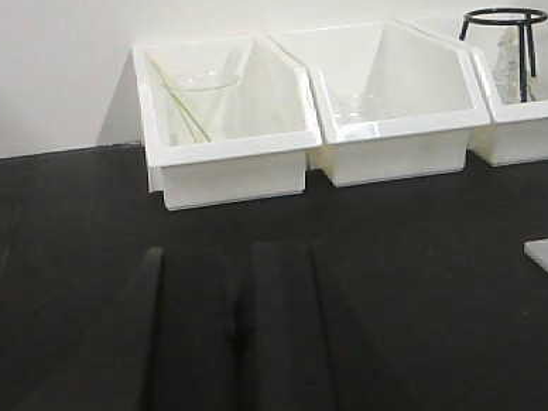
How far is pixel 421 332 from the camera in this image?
452 mm

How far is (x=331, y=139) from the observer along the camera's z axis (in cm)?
61.2

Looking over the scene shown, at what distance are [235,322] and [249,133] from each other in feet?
2.029

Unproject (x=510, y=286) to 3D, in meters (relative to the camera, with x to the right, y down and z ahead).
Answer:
(0.160, 0.053, 0.495)

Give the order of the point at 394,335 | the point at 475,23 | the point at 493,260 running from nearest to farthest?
the point at 394,335 < the point at 493,260 < the point at 475,23

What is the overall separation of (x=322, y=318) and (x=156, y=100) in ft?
1.734

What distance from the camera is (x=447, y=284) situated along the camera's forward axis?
499 millimetres

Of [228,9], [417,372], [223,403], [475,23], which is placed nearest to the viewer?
[223,403]

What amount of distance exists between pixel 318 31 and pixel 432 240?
34.3 centimetres

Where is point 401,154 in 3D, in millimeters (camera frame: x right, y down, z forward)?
(118, -47, 652)

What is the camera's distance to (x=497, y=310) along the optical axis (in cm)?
46.9

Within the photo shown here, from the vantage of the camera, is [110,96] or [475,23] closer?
[475,23]

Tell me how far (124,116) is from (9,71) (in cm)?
13.7

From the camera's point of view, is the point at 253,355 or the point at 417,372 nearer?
the point at 253,355

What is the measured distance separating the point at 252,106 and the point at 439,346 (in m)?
0.378

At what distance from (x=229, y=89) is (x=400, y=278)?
281 mm

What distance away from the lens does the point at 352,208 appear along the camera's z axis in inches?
24.18

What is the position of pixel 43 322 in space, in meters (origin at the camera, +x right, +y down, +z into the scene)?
(-0.157, 0.079, 0.480)

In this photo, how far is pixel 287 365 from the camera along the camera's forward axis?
87 millimetres

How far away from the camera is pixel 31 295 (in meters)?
0.511

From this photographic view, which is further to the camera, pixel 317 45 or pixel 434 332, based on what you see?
pixel 317 45

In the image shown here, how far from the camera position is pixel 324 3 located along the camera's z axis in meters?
0.796

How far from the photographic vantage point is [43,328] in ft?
1.551
